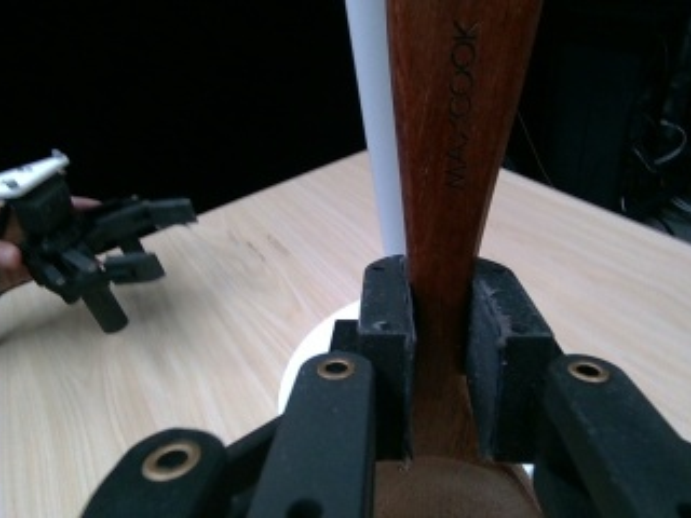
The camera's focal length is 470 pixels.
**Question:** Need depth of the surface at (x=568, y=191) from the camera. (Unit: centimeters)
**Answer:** It's 137.9 cm away.

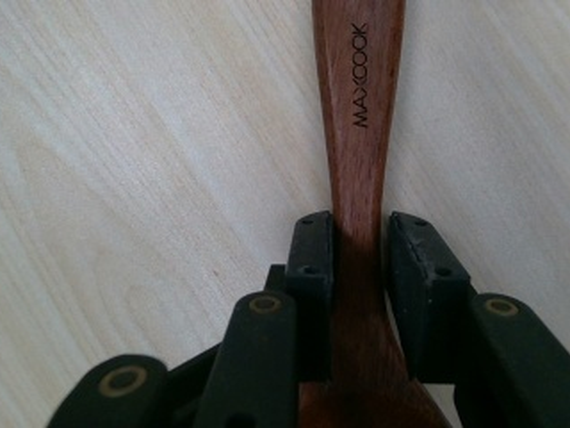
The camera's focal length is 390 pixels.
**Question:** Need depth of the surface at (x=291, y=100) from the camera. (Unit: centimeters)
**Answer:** It's 11.2 cm away.

